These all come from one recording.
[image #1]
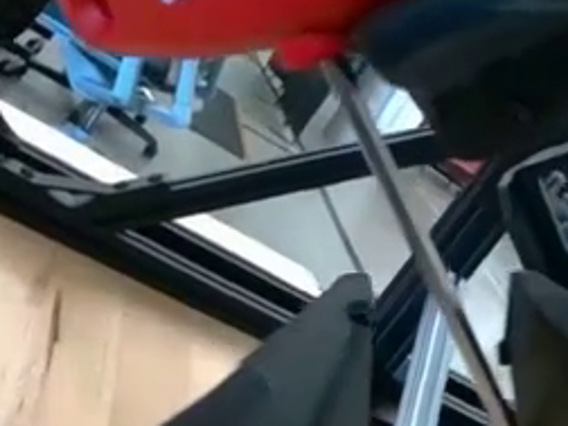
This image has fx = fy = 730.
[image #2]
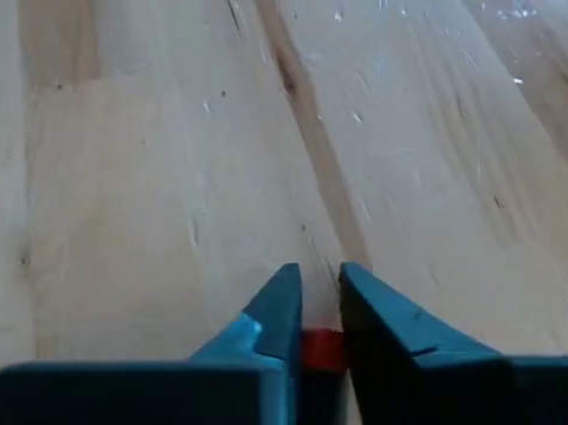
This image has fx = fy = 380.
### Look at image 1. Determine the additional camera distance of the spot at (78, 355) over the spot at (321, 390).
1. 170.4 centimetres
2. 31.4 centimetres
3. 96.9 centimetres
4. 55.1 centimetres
2

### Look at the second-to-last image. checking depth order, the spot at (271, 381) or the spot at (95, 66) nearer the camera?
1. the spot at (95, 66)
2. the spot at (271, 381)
2

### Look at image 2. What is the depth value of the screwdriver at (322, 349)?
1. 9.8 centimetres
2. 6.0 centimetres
1

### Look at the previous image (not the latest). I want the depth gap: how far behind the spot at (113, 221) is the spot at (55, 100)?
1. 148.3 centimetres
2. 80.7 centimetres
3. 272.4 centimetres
3

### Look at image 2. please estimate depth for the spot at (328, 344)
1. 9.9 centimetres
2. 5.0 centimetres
1

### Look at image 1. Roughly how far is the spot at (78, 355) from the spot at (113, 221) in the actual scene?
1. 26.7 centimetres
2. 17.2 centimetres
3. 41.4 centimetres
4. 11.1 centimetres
4

